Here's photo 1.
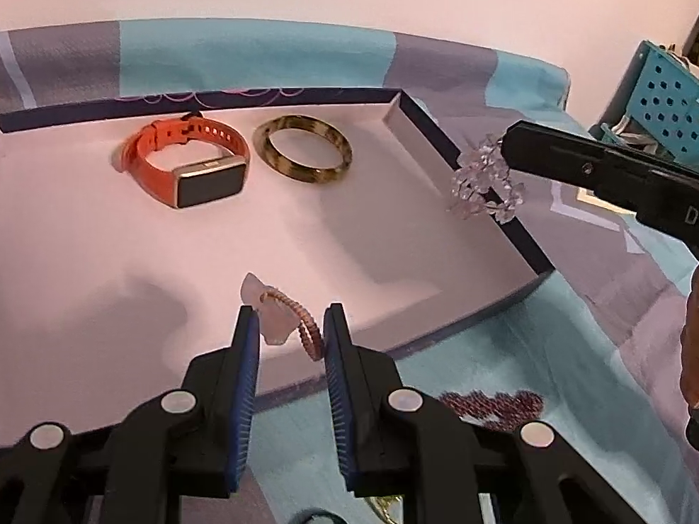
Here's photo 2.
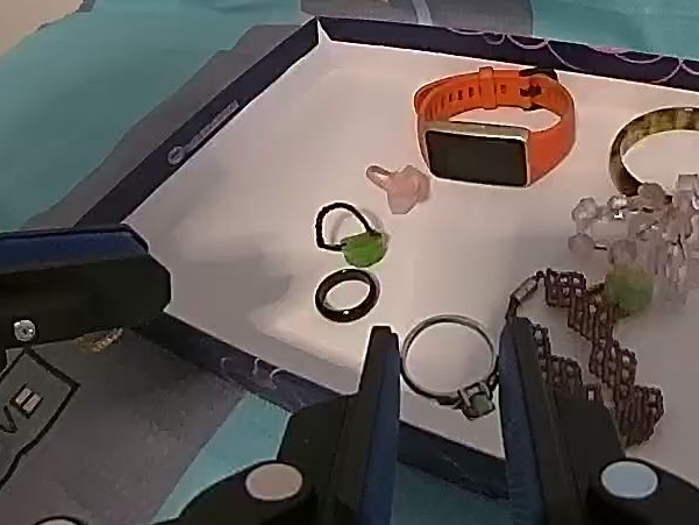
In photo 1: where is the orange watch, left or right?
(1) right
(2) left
(2)
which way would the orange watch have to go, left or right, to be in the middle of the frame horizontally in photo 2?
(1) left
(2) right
(1)
